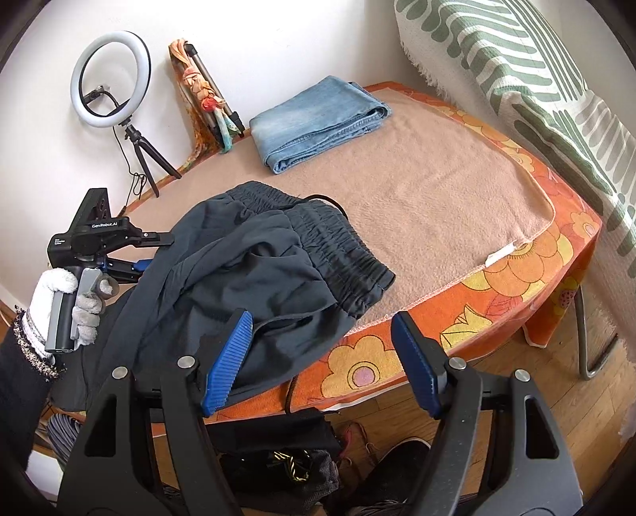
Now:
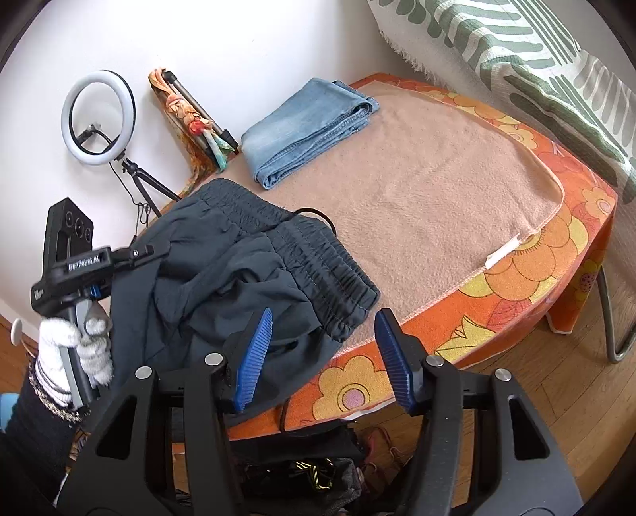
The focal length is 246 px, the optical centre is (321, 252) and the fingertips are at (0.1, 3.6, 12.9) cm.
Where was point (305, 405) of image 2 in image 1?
[313, 382]
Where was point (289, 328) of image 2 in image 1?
[303, 304]
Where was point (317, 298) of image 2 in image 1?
[332, 277]
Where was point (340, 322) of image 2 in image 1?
[358, 299]
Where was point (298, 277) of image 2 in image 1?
[314, 256]
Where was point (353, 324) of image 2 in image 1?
[370, 302]
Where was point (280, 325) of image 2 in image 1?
[294, 300]
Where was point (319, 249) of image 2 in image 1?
[336, 233]
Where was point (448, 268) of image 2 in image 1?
[453, 263]
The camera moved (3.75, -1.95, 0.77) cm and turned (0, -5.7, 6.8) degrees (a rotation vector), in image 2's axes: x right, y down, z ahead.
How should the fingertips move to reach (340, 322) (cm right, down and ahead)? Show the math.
Same point in image 1: (358, 299)
Lens distortion: small
Corrected for the turn = (358, 299) rotated by (0, 5.7, -6.8) degrees = (389, 294)
Shift in x = 389 - 340 = 49 px
Pixels from centre = 389 - 321 = 68 px
Depth = (focal length * move right - pixels from centre * move ahead) / shift = (246 * 3.75 - 68 * 0.77) / 49 = (922.5 - 52.36) / 49 = 870.14 / 49 = 17.8 cm
Right of the camera ~ 1.5 cm
Down from the camera ~ 5.3 cm
Offset = (right, down, depth) - fingertips = (1.5, 5.3, 17.8) - (0.1, 3.6, 12.9) = (1.4, 1.7, 4.9) cm
Between the fingers? no
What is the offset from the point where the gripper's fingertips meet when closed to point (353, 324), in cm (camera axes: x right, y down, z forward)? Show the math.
Same point in image 1: (370, 302)
Lens distortion: small
Corrected for the turn = (370, 302) rotated by (0, 5.7, -6.8) degrees = (402, 296)
Shift in x = 402 - 353 = 49 px
Pixels from centre = 402 - 321 = 81 px
Depth = (focal length * move right - pixels from centre * move ahead) / shift = (246 * 3.75 - 81 * 0.77) / 49 = (922.5 - 62.37) / 49 = 860.13 / 49 = 17.6 cm
Right of the camera ~ 2.4 cm
Down from the camera ~ 5.4 cm
Offset = (right, down, depth) - fingertips = (2.4, 5.4, 17.6) - (0.1, 3.6, 12.9) = (2.3, 1.8, 4.7) cm
Between the fingers? no
